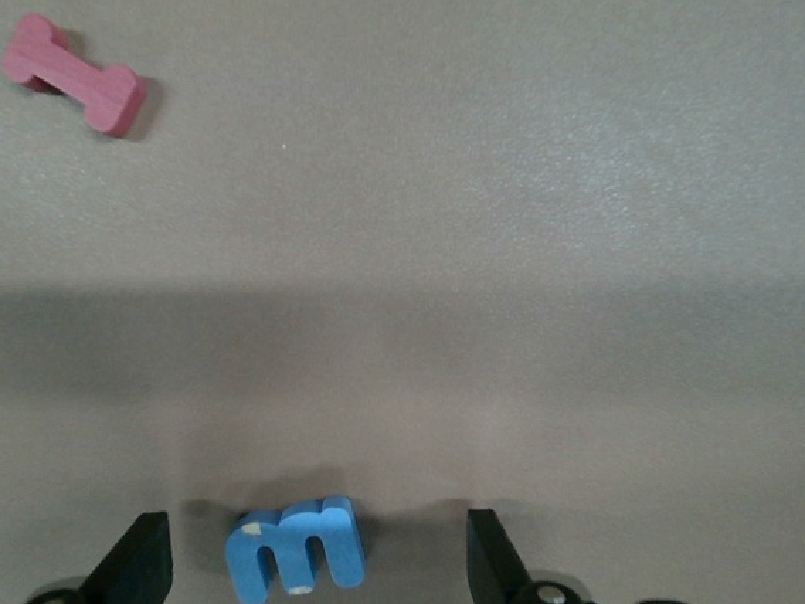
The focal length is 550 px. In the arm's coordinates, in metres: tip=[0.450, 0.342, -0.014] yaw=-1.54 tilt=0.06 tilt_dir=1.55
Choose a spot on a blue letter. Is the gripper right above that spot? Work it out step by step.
Blue letter: pixel (296, 546)
Spot straight below the gripper: (318, 526)
Error right in the image ≈ -0.004 m
Error up in the image ≈ 0.002 m
Image right, in the arm's axes = (cos(yaw), sin(yaw)) = (cos(-1.54), sin(-1.54)) = (0.031, -1.000)
Image up, in the arm's axes = (-sin(yaw), cos(yaw)) = (1.000, 0.031)
Move = error right × image right + error up × image up = -0.004 × (0.031, -1.000) + 0.002 × (1.000, 0.031) = (0.002, 0.004) m
New position = tip + move = (0.450, 0.342) + (0.002, 0.004) = (0.452, 0.346) m
Distance to move = √(0.002² + 0.004²) = 0.004 m
Lined up (within 0.02 m)? 0.004 < 0.02, so yes
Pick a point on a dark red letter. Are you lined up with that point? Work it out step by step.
Dark red letter: pixel (74, 74)
Spot straight below the gripper: (318, 526)
Error right in the image ≈ -0.056 m
Error up in the image ≈ 0.125 m
Image right, in the arm's axes = (cos(yaw), sin(yaw)) = (cos(-1.54), sin(-1.54)) = (0.031, -1.000)
Image up, in the arm's axes = (-sin(yaw), cos(yaw)) = (1.000, 0.031)
Move = error right × image right + error up × image up = -0.056 × (0.031, -1.000) + 0.125 × (1.000, 0.031) = (0.123, 0.060) m
New position = tip + move = (0.450, 0.342) + (0.123, 0.060) = (0.573, 0.402) m
Distance to move = √(0.123² + 0.060²) = 0.137 m
Lined up (within 0.02 m)? 0.137 ≥ 0.02, so no
